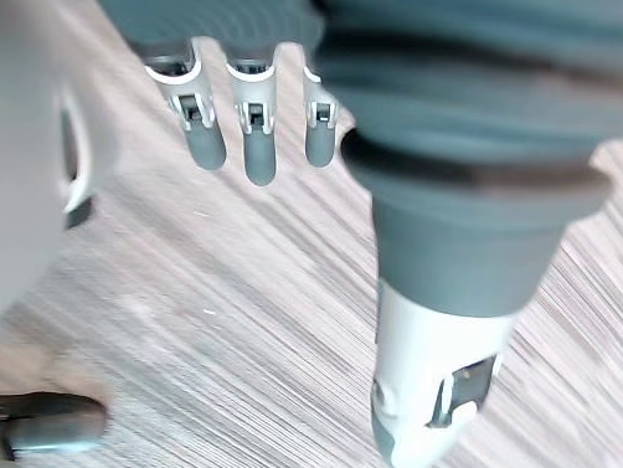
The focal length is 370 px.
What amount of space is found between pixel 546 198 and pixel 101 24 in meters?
0.653

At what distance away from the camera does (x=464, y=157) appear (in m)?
0.060

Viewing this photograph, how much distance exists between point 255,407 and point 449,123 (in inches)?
23.35

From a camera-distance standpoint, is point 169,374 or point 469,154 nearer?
point 469,154

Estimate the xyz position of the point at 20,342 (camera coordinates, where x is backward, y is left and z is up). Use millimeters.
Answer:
(-478, 366, -136)

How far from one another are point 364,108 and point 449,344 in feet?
0.173

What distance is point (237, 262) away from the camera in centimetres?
58.1

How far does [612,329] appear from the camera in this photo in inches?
36.83

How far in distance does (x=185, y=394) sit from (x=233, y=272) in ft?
0.610

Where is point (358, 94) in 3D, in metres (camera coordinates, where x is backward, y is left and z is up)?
(-0.060, -0.007, 0.022)

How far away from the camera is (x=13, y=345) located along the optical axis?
0.475 meters

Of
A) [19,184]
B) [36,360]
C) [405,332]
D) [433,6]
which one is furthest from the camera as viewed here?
[36,360]

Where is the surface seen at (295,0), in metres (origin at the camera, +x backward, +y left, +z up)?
(-0.064, 0.003, 0.039)

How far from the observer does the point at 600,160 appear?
999mm

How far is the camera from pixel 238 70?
0.137 metres

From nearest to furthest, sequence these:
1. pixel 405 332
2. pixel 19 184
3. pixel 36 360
pixel 405 332 → pixel 19 184 → pixel 36 360

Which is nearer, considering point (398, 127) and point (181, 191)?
point (398, 127)

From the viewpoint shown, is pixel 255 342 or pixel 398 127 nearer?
pixel 398 127

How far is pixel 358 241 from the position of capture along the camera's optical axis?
26.07 inches

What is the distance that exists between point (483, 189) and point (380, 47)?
0.090ft

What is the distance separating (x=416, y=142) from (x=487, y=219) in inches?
0.70

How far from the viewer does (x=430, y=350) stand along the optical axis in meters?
0.081

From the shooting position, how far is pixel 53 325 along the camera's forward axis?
49.3 centimetres
